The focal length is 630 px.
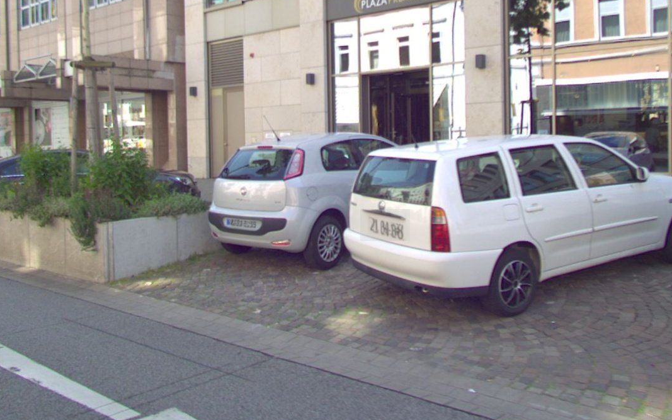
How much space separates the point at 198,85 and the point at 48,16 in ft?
47.9

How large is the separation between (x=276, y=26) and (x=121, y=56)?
739 cm

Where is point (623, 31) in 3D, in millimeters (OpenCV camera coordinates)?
(15429, -9346, 33646)

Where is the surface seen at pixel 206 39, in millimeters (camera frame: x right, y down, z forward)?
(-4093, -5207, 19252)

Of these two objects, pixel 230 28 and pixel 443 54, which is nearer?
pixel 230 28

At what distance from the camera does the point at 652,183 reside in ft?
20.6

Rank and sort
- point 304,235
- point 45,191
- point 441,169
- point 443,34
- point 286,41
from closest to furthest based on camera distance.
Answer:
point 441,169, point 304,235, point 45,191, point 286,41, point 443,34

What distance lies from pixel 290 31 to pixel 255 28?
145cm

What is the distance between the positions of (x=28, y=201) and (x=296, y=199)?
3844mm

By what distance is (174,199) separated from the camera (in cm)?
831

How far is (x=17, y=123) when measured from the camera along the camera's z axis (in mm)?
28147

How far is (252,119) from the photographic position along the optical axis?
18.1 meters

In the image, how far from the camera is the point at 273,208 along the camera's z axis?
275 inches

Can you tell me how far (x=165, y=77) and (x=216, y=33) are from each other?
2508mm

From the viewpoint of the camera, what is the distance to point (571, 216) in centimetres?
560

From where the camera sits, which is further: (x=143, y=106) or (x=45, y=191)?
(x=143, y=106)

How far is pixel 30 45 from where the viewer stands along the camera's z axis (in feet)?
84.5

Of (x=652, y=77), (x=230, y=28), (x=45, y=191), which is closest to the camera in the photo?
(x=45, y=191)

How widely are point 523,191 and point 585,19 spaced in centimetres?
3338

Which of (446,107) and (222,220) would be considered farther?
(446,107)

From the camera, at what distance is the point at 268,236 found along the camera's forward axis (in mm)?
6940

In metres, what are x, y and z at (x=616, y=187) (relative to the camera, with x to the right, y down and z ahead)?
(2.65, -0.21, 6.05)

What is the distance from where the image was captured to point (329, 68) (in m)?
16.3
